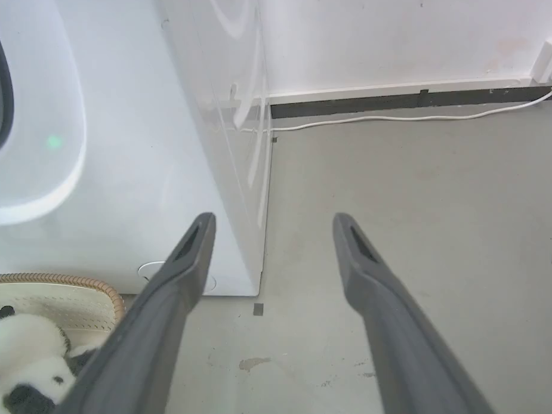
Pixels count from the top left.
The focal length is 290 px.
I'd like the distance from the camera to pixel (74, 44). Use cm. 20.1
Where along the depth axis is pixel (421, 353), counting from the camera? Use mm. 64
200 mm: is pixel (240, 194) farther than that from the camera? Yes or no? Yes
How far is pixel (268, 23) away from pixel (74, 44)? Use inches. 21.8
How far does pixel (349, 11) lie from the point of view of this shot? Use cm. 63.6
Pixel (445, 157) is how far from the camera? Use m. 0.671
